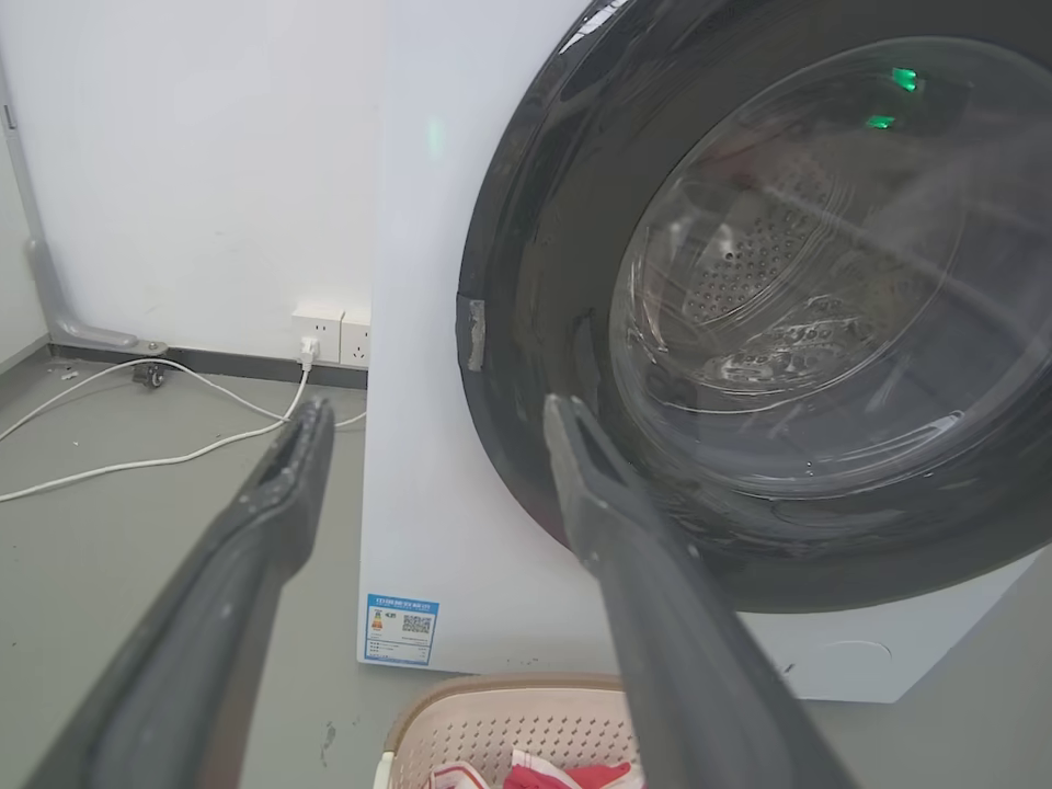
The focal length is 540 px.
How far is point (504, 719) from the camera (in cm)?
46.8
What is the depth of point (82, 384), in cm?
106.5
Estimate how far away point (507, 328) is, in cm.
32.9
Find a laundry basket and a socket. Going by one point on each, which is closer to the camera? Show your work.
Laundry basket: pixel (556, 716), depth ≈ 47.3 cm
Socket: pixel (351, 359), depth ≈ 110.0 cm
Compare the depths: 47.3 < 110.0
Closer: laundry basket
